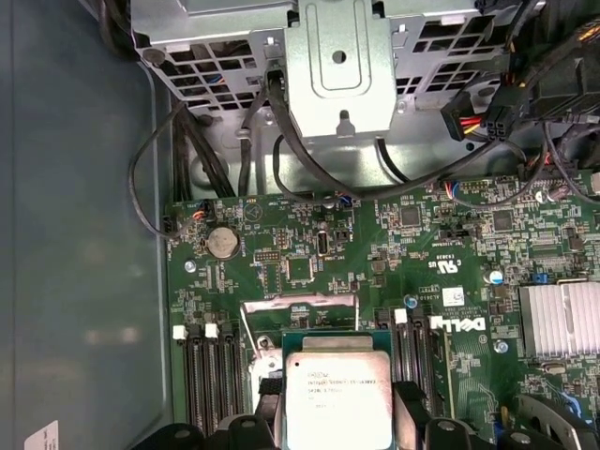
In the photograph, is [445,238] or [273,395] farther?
[445,238]

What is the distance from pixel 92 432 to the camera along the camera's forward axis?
163 mm

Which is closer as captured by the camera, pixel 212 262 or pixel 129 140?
pixel 129 140

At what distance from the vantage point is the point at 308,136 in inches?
6.52

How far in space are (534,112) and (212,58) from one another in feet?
0.55

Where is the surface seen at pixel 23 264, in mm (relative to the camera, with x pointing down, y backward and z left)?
(12, -130, 97)

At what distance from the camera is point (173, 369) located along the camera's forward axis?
0.791ft

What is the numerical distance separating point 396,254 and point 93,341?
0.18 metres

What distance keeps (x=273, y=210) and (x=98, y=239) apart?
106 millimetres

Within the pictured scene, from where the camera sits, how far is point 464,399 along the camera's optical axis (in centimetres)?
23.1

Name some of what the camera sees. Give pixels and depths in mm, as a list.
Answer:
- cpu cover (300, 304): 241 mm
- held cpu (337, 398): 146 mm

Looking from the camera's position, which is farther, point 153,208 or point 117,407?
point 153,208

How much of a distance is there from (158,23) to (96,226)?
0.10 m

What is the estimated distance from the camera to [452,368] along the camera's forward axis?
0.23 m

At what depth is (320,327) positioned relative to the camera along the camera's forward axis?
23.8 centimetres

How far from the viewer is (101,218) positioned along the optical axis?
0.18 m

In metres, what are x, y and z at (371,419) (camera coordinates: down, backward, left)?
(0.074, -0.145, -0.029)

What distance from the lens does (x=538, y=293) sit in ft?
0.74
